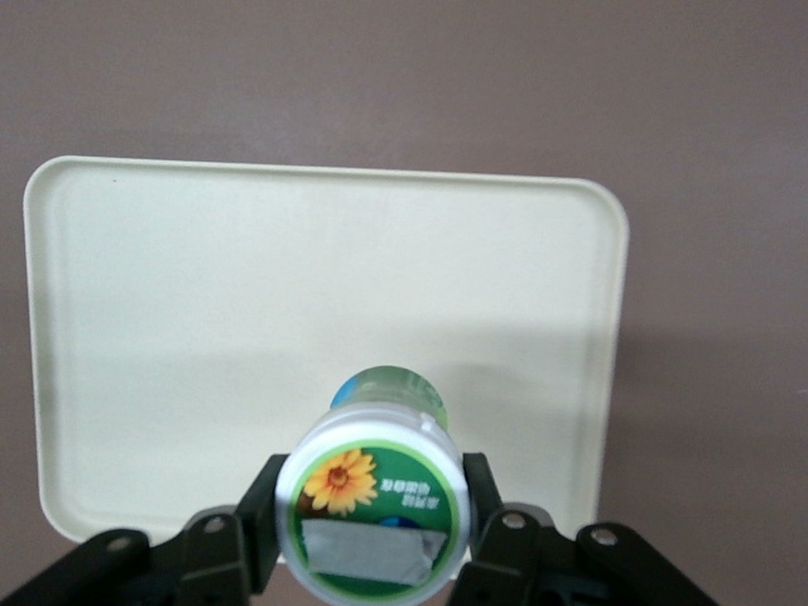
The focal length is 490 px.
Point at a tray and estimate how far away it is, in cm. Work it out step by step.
Location: (208, 297)
Opposite edges: (33, 347), (612, 357)
Span in pixels = sqrt((612 - 33)**2 + (357 - 347)**2) = 579 px
True span ~ 39.0 cm
Depth = focal length * true span / span in pixels = 490 * 39.0 / 579 = 33.0 cm
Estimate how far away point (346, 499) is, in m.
0.126
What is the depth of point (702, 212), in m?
0.300
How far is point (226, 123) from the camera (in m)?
0.309
